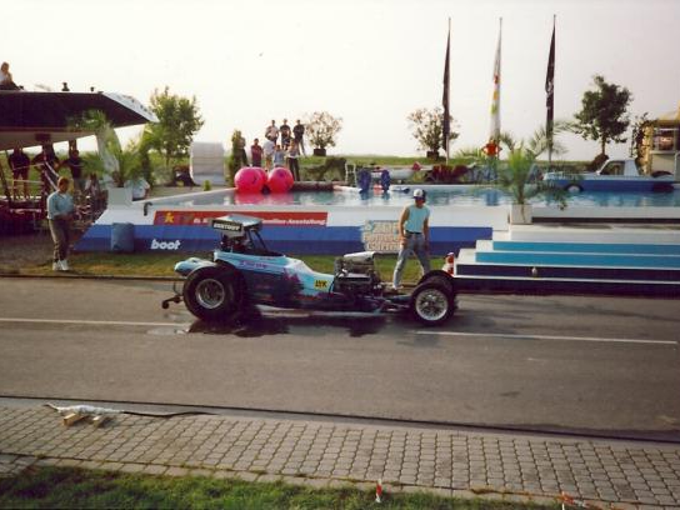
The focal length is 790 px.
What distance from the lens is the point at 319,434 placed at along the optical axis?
6.66 metres

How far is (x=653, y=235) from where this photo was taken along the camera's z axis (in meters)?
16.6

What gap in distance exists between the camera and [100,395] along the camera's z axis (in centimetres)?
804

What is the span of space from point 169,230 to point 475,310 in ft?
30.8

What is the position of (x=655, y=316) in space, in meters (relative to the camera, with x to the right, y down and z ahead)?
(5.00, 0.98, 12.53)

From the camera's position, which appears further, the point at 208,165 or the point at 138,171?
the point at 208,165

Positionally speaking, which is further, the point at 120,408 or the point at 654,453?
the point at 120,408

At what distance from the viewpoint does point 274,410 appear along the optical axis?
7.54 metres

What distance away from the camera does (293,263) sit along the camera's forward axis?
11608 mm

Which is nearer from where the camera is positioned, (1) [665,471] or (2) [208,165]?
(1) [665,471]

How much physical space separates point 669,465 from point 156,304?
30.9 feet

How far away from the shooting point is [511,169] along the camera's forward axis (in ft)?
59.9

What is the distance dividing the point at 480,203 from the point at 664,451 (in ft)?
60.5

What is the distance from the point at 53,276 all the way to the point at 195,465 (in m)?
11.9

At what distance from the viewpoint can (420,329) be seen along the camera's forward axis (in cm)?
1129

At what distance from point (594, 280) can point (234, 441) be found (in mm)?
10393

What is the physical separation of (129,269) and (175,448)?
38.0 feet

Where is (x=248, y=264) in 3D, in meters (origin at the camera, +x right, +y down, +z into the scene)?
(-1.35, 0.14, 11.53)

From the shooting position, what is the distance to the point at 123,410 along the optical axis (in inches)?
290

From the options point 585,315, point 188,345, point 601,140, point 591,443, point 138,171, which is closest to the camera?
point 591,443

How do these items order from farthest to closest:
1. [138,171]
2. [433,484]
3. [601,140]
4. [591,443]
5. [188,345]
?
[601,140] → [138,171] → [188,345] → [591,443] → [433,484]

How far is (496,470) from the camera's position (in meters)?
5.89

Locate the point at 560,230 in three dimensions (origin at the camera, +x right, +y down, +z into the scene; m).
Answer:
(4.80, -0.53, 17.18)
